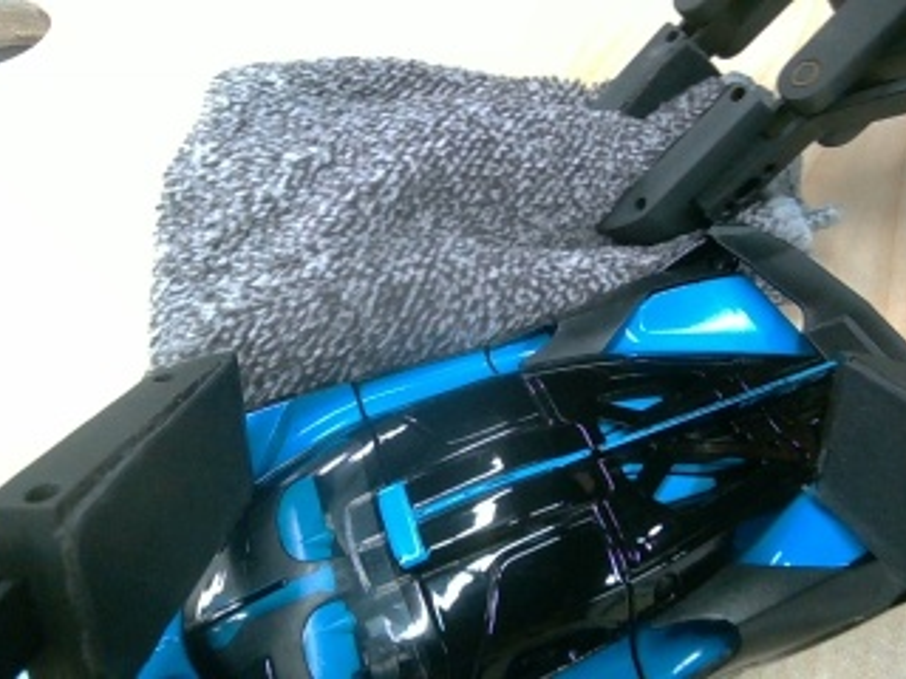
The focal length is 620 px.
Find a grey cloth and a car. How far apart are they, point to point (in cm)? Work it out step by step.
Grey cloth: pixel (392, 190), depth ≈ 11.4 cm
Car: pixel (536, 513), depth ≈ 8.3 cm
Difference in the image plane ≈ 5.6 cm
Depth difference = 11.4 − 8.3 = 3.1 cm
Total distance = √(difference in the image plane² + depth difference²) = √(5.6² + 3.1²) = 6.4 cm
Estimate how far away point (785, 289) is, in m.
0.112
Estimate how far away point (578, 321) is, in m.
0.113
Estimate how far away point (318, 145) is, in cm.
12.2
